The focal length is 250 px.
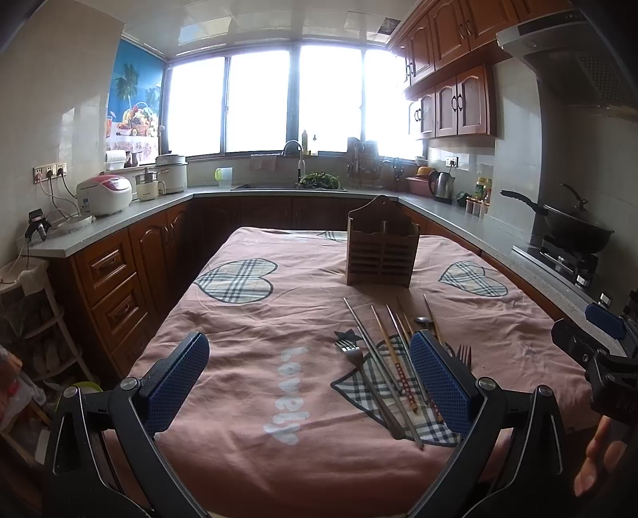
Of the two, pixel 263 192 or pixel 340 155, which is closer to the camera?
pixel 263 192

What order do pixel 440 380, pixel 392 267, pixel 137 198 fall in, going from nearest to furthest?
pixel 440 380
pixel 392 267
pixel 137 198

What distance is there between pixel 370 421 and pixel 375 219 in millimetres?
404

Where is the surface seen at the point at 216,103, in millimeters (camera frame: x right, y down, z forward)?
(-888, -1553, 1929)

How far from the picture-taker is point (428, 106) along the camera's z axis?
1414 millimetres

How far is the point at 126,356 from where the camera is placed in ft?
2.819

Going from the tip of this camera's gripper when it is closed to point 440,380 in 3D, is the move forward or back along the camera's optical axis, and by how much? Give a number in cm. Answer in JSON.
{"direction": "back", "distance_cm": 5.6}

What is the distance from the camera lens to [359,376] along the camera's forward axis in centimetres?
28.3

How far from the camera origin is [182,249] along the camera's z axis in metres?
1.477

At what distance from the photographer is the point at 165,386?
6.6 centimetres

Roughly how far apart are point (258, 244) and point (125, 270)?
0.722 meters

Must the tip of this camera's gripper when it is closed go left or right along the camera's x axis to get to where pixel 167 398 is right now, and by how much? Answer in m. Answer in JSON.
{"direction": "left", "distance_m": 0.048}

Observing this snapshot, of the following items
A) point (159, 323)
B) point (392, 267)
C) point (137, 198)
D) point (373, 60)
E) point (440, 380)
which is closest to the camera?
point (440, 380)

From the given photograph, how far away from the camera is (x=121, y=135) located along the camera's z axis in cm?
136.1

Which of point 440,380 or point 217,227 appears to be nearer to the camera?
point 440,380

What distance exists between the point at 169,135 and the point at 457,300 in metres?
2.739

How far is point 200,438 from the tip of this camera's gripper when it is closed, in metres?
0.186

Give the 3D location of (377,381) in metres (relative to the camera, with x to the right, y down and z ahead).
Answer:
(0.087, 0.150, 0.273)

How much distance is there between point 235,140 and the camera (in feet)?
6.891

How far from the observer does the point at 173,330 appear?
0.338 metres

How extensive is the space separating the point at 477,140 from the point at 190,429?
173.4 centimetres

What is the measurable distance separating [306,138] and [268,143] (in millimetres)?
408

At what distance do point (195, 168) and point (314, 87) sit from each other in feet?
4.495

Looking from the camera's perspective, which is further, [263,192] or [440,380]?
[263,192]

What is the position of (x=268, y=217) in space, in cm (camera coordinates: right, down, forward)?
(-26.0, -29.5, 161.6)

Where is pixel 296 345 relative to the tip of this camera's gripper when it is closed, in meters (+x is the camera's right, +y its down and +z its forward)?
(-0.014, 0.083, 0.201)

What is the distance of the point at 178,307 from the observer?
0.392 metres
